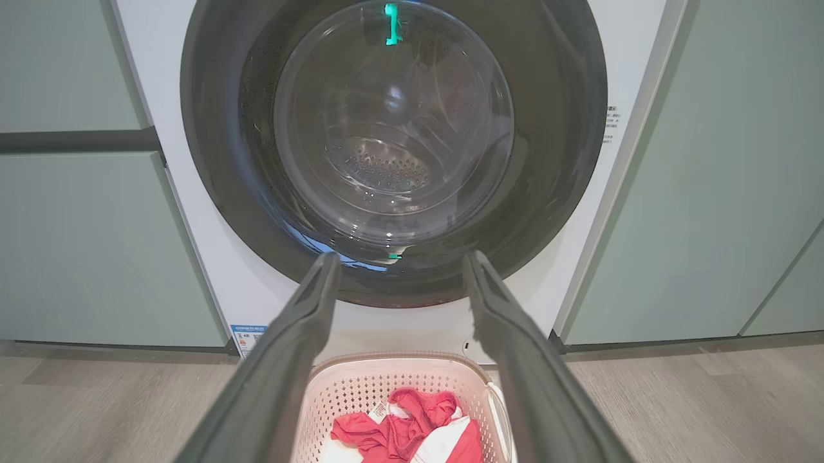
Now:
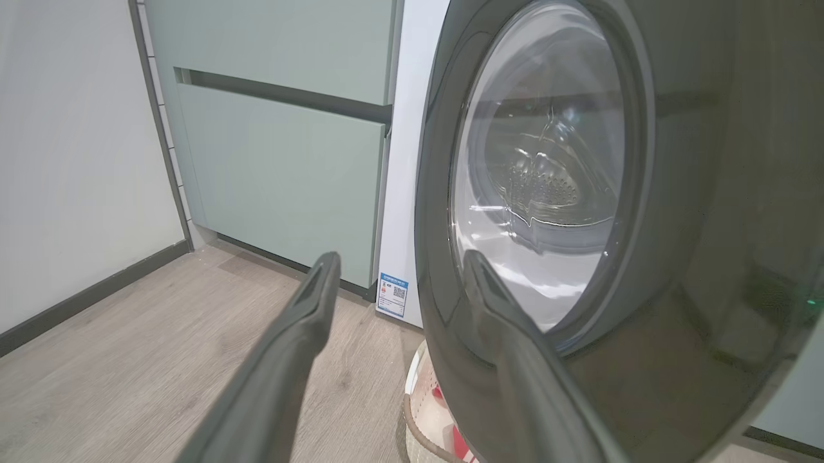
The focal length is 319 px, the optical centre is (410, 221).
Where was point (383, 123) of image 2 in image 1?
[154, 151]
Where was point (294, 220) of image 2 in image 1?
[93, 298]
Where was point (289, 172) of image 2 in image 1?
[57, 241]
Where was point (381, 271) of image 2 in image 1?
[230, 324]
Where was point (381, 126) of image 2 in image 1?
[151, 155]
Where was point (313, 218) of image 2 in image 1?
[117, 288]
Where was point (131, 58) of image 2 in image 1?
out of view
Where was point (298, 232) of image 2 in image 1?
[106, 310]
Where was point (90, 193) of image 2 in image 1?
out of view
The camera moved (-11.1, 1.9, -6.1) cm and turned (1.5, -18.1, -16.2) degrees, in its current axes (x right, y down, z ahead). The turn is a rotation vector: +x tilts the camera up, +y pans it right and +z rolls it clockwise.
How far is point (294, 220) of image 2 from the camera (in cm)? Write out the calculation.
Match in image 1: (93, 298)
Lens distortion: too large to triangulate
Estimated depth: about 73.9 cm
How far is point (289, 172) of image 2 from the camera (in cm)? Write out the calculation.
Match in image 1: (57, 241)
Lens distortion: too large to triangulate
Estimated depth: about 67.7 cm
